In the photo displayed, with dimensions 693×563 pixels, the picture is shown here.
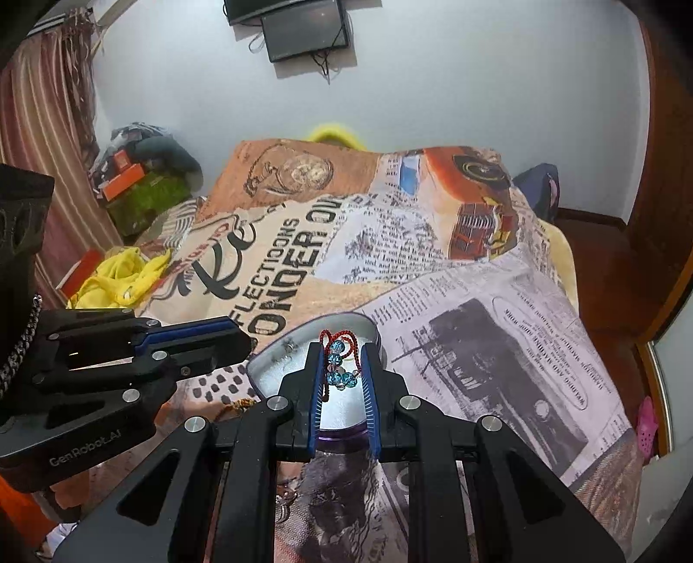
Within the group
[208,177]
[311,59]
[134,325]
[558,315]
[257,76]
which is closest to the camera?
[134,325]

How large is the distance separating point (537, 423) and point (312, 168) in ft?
2.003

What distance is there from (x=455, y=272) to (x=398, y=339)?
4.34 inches

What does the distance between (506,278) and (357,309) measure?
15.9 centimetres

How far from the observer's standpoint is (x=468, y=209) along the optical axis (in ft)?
1.412

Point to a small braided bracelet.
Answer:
(243, 405)

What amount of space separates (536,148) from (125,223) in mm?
2465

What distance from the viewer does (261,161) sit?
1.944ft

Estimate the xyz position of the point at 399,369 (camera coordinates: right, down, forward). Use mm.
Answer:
(47, 63, 192)

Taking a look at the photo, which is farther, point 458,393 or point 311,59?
point 311,59

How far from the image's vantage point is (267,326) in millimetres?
259

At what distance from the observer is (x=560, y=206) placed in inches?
47.54

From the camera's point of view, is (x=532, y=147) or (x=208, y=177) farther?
(x=208, y=177)

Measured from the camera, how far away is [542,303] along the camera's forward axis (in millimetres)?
209

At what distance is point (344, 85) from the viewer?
1.039 metres

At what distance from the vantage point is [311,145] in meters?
0.697

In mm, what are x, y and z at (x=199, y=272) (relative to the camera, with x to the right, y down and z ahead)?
(-178, -19, 313)

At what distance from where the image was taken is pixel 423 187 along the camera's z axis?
52.4cm
